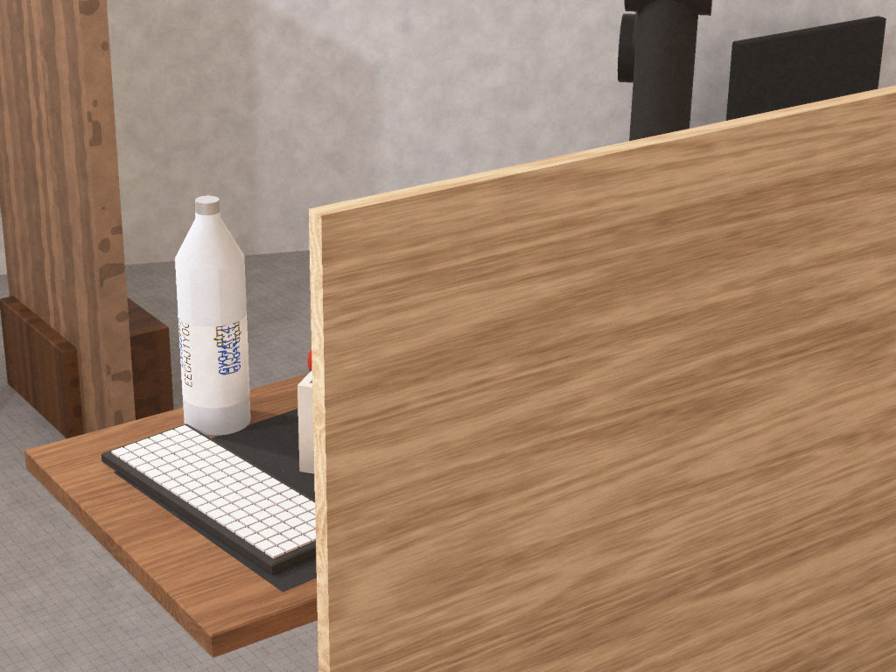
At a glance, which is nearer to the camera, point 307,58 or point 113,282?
point 113,282

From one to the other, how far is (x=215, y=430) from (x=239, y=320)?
0.505 feet

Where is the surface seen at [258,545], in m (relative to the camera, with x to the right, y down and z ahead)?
(-0.216, 0.239, 1.921)

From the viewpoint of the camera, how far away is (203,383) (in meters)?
2.179

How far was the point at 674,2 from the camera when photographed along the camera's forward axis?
2129 millimetres

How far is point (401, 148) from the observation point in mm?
5167

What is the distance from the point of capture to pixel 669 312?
64.74 inches

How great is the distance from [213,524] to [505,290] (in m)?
0.622

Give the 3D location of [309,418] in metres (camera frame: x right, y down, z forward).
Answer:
(-0.172, 0.102, 2.086)

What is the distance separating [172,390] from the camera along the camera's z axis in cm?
428.9

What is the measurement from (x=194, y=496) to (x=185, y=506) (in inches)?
0.81

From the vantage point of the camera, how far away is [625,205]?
1.560 metres

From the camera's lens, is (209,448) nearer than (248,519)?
No

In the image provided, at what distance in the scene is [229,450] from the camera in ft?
7.024

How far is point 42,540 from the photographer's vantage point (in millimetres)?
3604

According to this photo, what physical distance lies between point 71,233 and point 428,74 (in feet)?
5.295

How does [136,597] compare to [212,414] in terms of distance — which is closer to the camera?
[212,414]
